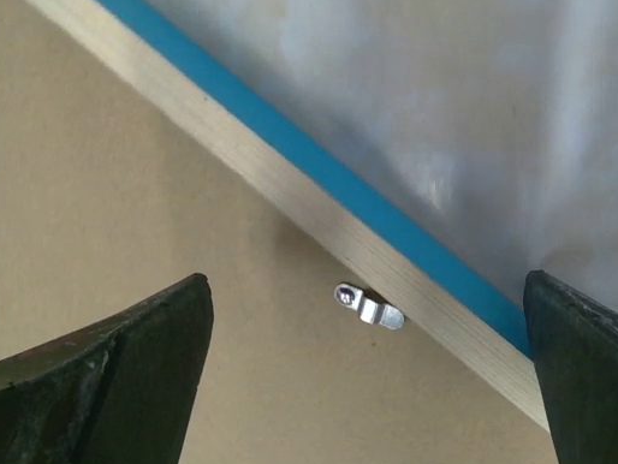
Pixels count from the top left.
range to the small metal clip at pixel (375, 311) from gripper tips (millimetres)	22
